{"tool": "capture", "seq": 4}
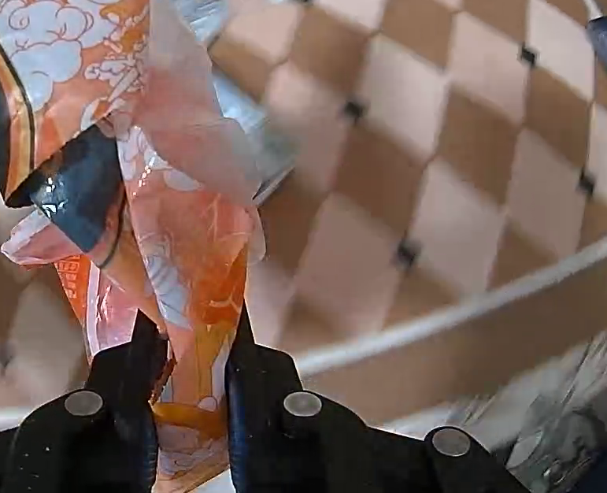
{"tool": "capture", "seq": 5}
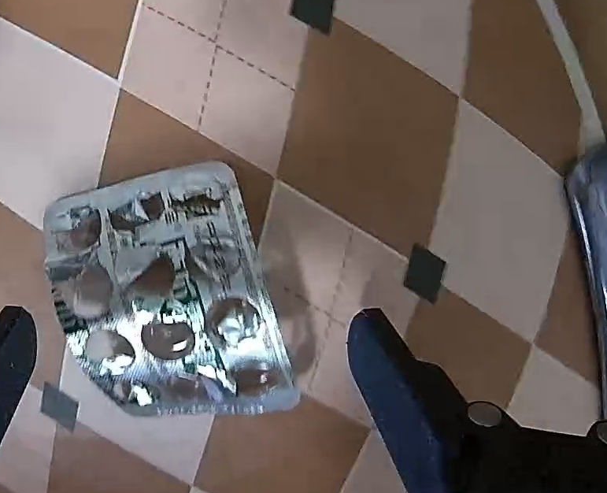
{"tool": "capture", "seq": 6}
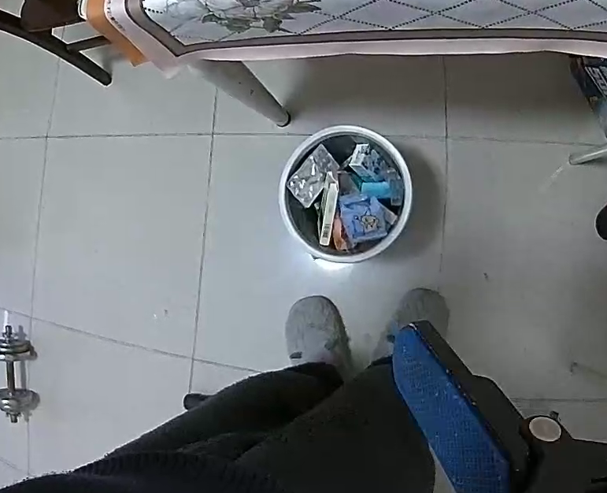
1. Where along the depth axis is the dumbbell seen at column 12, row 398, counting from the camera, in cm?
~131.8 centimeters
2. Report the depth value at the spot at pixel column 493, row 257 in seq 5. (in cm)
~16.9 centimeters
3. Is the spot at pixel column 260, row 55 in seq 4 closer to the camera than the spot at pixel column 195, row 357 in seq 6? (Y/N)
Y
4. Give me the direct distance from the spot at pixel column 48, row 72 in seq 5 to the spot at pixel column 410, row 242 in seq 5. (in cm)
~13.7 centimeters
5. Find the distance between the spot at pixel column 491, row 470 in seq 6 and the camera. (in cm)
~8.5 centimeters
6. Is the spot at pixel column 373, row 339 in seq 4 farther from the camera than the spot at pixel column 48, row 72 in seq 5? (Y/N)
Y
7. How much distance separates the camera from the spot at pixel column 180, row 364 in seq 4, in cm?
~9.7 centimeters
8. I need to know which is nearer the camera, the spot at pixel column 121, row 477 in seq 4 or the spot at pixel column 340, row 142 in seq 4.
The spot at pixel column 121, row 477 in seq 4
